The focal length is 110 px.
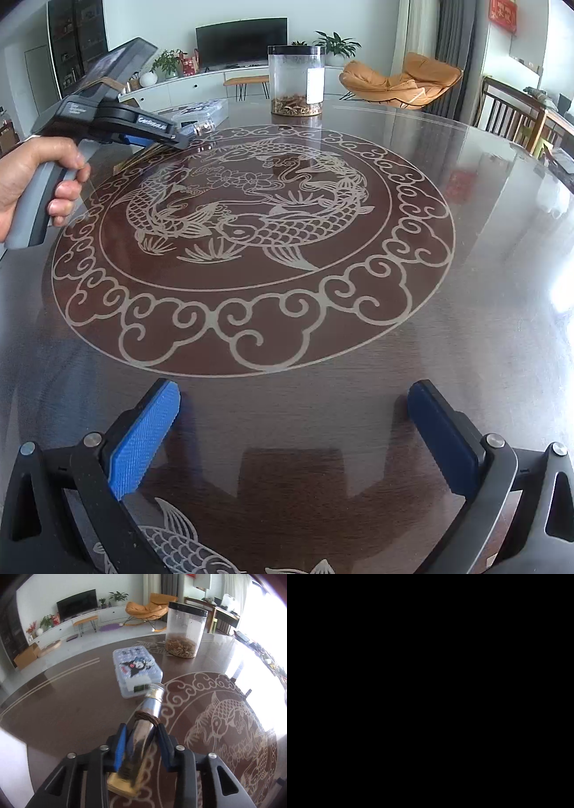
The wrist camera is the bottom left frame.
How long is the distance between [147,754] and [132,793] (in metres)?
0.047

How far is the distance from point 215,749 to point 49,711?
26.1 cm

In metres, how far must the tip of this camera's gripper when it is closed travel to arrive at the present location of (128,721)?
0.018

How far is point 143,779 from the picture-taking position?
0.310 feet

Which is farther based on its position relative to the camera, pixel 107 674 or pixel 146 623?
pixel 146 623

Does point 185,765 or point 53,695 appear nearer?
point 185,765

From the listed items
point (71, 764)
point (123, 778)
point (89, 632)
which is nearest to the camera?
point (71, 764)

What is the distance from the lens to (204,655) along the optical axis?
235 mm

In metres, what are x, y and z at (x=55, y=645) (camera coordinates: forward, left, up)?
(1.460, 1.638, 1.027)

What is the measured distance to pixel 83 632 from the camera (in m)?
1.772

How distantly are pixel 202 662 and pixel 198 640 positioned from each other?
0.164 feet

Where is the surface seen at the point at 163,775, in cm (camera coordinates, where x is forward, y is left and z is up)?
(9.6, -2.5, -8.2)

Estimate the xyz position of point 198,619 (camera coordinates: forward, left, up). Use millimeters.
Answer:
(154, -114, 156)

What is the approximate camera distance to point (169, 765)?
0.064 meters

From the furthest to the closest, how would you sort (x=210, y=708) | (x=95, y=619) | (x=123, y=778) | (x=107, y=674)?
(x=95, y=619), (x=107, y=674), (x=210, y=708), (x=123, y=778)

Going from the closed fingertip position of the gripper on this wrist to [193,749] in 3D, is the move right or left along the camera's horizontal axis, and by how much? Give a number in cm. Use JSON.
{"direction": "right", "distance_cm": 6.3}

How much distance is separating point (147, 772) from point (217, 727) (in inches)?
4.39

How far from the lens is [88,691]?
167mm

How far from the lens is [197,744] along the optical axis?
115 mm

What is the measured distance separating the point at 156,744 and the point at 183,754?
5.3 cm

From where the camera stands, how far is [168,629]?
199mm

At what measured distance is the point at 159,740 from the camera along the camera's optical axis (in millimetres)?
97

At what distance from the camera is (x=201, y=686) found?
0.560ft

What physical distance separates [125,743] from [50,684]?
0.704 feet

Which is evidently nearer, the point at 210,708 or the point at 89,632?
the point at 210,708

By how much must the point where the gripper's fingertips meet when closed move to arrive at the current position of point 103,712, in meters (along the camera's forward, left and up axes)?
(0.013, 0.050, 0.016)

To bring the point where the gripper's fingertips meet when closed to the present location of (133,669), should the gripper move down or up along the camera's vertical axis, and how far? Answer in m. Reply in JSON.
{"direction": "up", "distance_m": 0.073}
